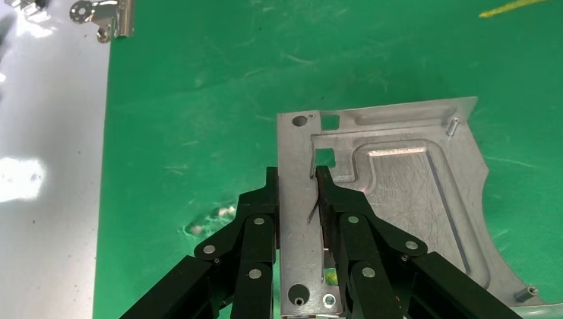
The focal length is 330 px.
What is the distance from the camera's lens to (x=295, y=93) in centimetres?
22.5

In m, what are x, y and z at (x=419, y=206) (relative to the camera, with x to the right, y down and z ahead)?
(0.068, 0.023, 0.162)

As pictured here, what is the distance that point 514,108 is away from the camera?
0.185 metres

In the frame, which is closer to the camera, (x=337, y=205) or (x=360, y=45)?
(x=337, y=205)

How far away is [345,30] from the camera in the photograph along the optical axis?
23.1cm

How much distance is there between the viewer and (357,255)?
100 mm

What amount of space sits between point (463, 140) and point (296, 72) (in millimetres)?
113

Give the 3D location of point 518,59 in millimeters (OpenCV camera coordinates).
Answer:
(136, -57, 193)

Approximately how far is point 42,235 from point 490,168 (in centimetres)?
45.7

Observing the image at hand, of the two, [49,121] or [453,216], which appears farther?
[49,121]

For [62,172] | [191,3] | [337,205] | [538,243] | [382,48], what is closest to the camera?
[337,205]

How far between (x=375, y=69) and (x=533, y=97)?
0.088 m

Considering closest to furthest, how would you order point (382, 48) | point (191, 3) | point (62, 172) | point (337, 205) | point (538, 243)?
point (337, 205)
point (538, 243)
point (382, 48)
point (191, 3)
point (62, 172)

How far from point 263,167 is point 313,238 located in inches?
3.30

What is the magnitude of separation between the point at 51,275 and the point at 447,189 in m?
0.416

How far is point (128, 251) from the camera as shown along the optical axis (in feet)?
0.729

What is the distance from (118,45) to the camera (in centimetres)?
28.6

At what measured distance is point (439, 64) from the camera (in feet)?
0.672

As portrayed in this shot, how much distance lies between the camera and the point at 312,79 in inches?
8.86

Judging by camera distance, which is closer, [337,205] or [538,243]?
[337,205]

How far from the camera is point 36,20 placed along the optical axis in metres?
0.497

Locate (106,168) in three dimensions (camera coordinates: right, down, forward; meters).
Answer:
(-0.133, 0.007, 0.249)

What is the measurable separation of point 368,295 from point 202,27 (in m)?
0.245
